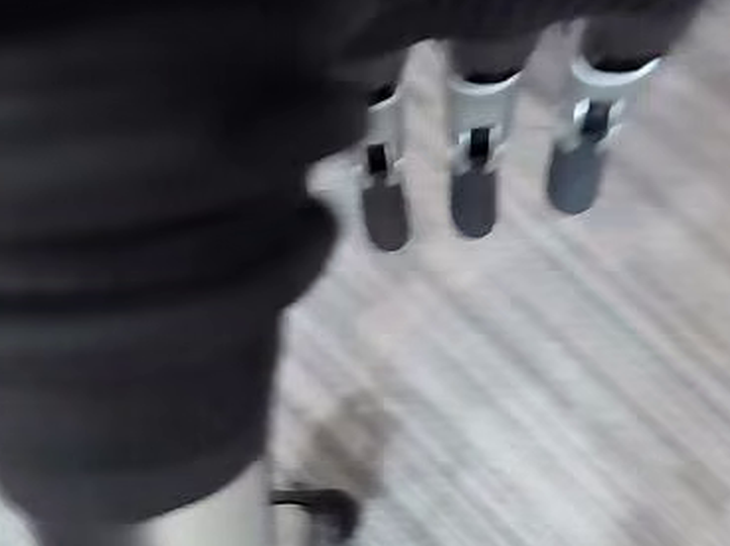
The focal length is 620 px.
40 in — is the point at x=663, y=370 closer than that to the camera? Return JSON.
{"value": true}
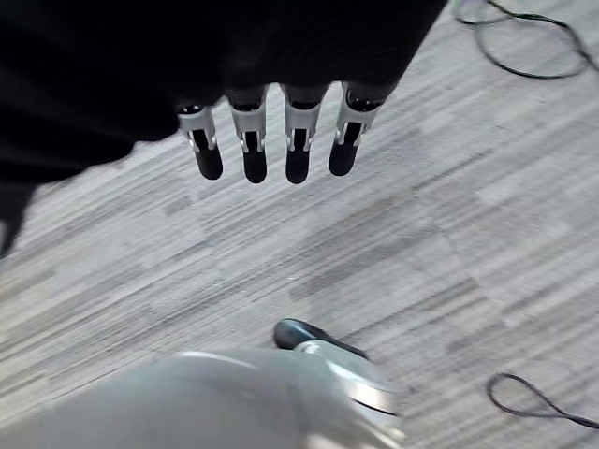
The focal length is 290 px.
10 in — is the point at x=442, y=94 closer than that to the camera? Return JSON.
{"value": false}
